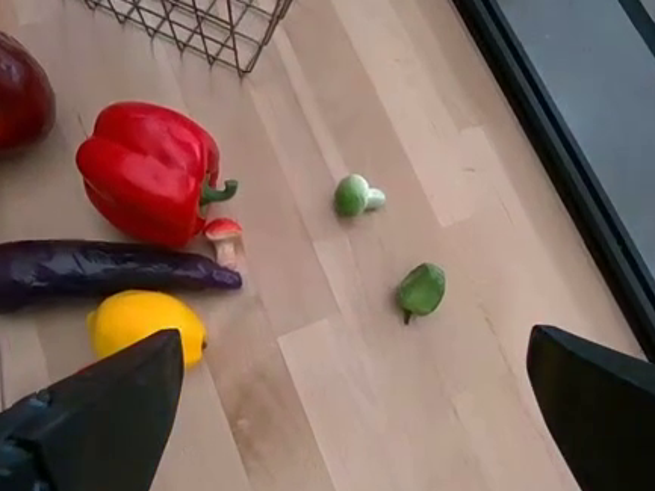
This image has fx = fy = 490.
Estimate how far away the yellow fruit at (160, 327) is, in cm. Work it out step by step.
Real size ≈ 7.0 cm
Edge pixels: (86, 320), (207, 333)
Apparent size = √((207 − 86)² + (333 − 320)²) = 122 px
Depth = focal length × real size ÷ apparent size = 490 × 7.0 ÷ 122 = 28.1 cm
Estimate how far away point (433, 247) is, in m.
0.356
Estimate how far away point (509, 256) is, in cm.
36.0
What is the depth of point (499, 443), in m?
0.326
